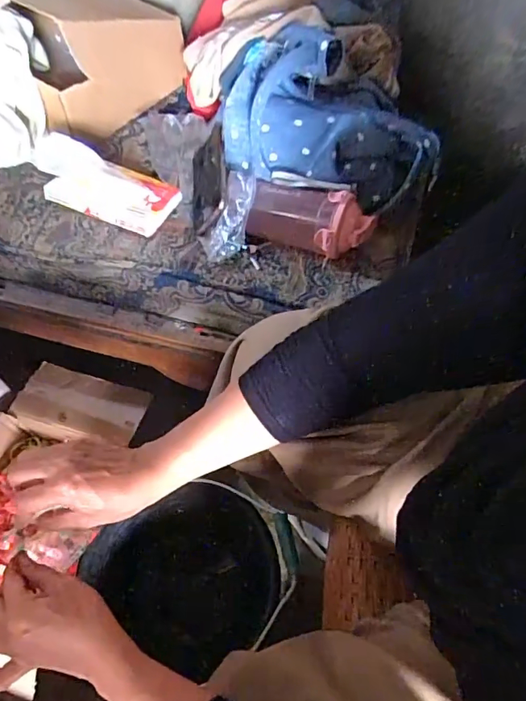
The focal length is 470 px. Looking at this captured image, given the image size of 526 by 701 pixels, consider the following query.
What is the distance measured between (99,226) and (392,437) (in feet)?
1.701

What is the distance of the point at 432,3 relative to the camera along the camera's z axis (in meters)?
0.770

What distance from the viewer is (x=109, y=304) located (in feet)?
2.268

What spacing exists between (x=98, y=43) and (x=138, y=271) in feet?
1.006

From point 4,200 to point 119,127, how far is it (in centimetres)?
21.9

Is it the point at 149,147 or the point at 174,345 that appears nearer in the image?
the point at 174,345

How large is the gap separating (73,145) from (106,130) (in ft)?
0.440

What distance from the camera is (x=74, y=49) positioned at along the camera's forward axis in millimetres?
659

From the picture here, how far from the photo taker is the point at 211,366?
73.3cm

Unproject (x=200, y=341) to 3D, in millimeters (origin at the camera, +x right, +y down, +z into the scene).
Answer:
(-94, -7, 686)

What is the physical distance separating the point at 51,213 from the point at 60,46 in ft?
0.875

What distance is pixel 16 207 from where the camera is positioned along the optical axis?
2.396 ft

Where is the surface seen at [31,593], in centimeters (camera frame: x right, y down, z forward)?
(-19.0, 19.9, 34.8)

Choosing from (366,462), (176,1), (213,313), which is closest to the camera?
(366,462)

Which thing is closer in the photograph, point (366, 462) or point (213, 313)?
point (366, 462)

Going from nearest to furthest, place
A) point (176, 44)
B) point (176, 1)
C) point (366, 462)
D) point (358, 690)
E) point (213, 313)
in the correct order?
point (358, 690) → point (366, 462) → point (213, 313) → point (176, 44) → point (176, 1)

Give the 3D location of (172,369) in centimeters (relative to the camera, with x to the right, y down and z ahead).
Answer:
(-14.8, 3.7, 74.3)

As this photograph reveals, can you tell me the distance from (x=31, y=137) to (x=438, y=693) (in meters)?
0.843

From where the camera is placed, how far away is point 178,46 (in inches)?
31.26

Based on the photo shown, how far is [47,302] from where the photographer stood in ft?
2.293

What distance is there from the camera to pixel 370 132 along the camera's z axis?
0.675m

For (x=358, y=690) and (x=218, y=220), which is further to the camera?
(x=218, y=220)

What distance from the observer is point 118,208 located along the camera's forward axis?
68.2 centimetres
